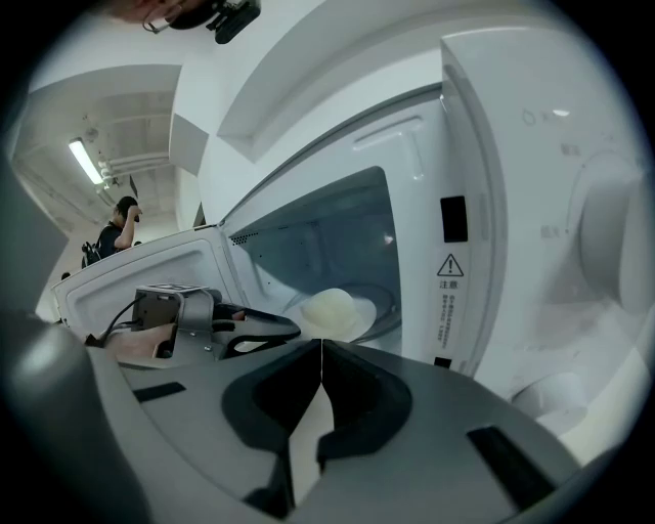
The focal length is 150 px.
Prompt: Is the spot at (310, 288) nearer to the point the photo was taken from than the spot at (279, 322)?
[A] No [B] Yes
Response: [A]

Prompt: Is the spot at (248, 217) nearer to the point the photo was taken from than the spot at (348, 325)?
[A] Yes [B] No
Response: [A]

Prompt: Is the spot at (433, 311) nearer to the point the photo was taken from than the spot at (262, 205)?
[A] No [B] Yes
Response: [B]

